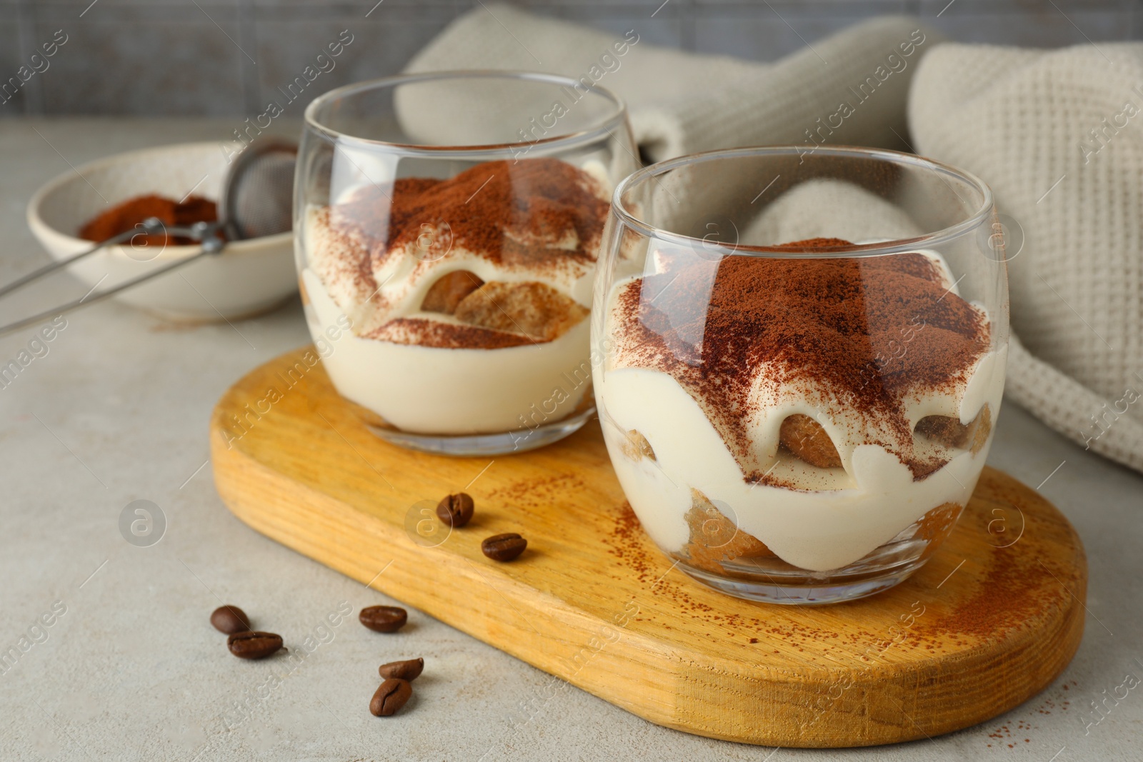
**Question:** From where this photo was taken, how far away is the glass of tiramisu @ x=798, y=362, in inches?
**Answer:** Maybe 14 in.

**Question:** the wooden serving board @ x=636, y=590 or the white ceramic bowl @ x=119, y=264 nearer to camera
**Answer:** The wooden serving board, I think.

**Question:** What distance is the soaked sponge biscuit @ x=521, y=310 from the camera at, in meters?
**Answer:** The depth is 0.43 m.

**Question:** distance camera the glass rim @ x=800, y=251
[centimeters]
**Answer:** 35 cm from the camera.

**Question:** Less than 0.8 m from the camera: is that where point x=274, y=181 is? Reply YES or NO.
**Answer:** YES.

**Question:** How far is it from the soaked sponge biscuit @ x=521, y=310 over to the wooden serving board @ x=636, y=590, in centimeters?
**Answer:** About 8 cm.

